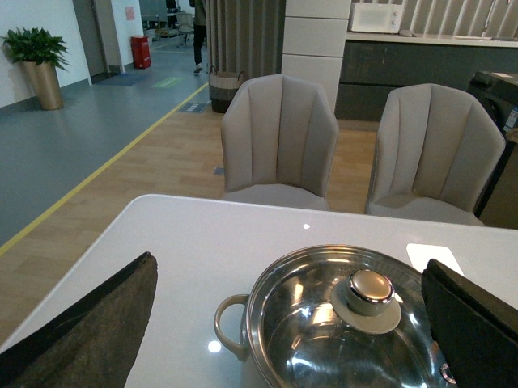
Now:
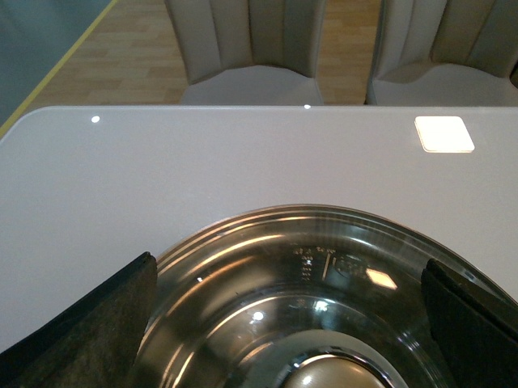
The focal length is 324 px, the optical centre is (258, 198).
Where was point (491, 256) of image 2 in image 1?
hidden
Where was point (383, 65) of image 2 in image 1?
[377, 193]
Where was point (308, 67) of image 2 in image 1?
[320, 189]
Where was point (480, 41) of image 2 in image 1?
[447, 184]
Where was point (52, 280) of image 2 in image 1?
[169, 296]
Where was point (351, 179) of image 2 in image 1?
hidden
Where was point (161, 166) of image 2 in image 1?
[234, 237]
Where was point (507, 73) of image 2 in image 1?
[471, 209]
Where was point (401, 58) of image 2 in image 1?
[391, 190]
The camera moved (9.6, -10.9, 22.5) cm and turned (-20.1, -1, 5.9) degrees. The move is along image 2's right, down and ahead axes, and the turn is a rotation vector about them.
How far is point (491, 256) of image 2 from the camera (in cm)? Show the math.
Match in image 1: hidden, so can't triangulate
Depth ≈ 35.1 cm
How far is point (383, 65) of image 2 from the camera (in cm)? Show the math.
Match in image 1: (377, 193)
Lens distortion: small
Without the rotation = (377, 193) rotated by (20.1, 1, -5.9) degrees = (386, 59)
Shift in y = 59 - 65 = -6 px, too small to triangulate
Depth ≈ 103.6 cm
